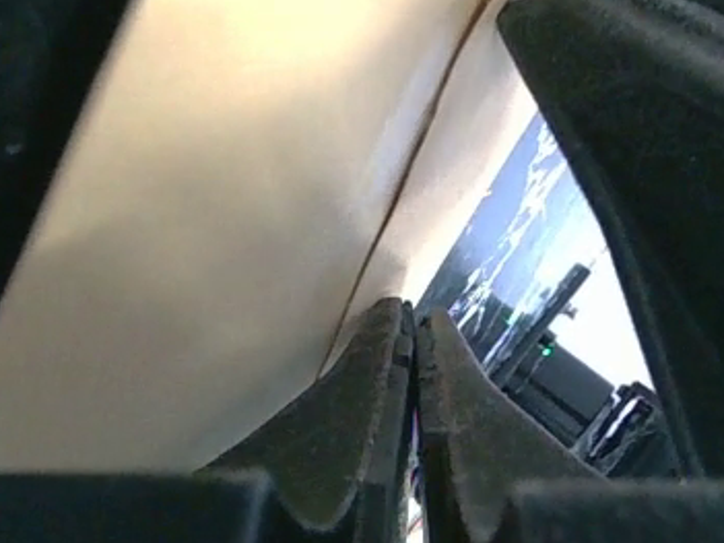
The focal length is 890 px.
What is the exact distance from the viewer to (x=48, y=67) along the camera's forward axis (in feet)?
0.16

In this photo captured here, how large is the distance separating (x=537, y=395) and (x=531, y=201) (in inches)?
14.36

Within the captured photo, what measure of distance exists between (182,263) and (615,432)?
520 mm

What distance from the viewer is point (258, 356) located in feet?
0.34

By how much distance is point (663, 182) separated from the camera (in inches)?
3.83

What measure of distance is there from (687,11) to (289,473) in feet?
0.20

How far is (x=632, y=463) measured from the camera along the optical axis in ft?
1.78

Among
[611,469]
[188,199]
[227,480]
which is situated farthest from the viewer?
[611,469]

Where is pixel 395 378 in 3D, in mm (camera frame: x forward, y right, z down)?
(109, 4, 13)

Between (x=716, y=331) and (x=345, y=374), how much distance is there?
0.04 meters

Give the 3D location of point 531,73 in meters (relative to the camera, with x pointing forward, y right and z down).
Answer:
(0.101, 0.020, -0.023)

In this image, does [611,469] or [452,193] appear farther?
[611,469]

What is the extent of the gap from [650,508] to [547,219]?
0.25 metres

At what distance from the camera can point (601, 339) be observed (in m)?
0.58

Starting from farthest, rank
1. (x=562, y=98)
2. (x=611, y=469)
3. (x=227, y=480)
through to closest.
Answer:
(x=611, y=469)
(x=562, y=98)
(x=227, y=480)

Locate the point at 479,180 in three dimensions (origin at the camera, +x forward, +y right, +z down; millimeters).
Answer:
(152, 21, -16)

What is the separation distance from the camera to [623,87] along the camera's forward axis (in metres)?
0.09

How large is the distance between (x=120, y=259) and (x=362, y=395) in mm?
41

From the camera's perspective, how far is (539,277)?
14.20 inches

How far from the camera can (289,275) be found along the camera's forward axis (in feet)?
0.32

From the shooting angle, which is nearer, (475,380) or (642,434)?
(475,380)

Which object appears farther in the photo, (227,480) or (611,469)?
(611,469)

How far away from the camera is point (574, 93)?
0.323 ft
